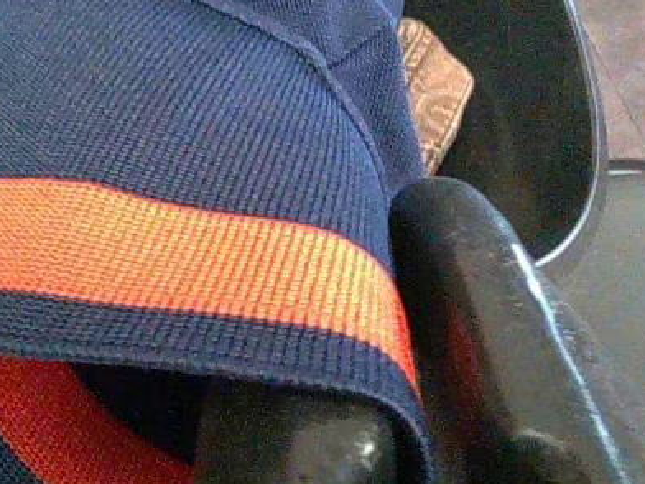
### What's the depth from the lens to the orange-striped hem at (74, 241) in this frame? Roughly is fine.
Maybe 64mm.

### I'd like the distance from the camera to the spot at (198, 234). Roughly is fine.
Looks like 64mm.

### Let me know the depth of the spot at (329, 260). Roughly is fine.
The depth is 65mm.

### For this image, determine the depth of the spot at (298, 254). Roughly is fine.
It's about 64mm away.

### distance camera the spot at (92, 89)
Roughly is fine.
77mm from the camera.

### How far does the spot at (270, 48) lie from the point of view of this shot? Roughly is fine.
Its depth is about 92mm.

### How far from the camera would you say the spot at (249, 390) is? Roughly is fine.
Around 59mm.

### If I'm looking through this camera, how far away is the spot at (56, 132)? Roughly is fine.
The spot at (56, 132) sits about 73mm away.

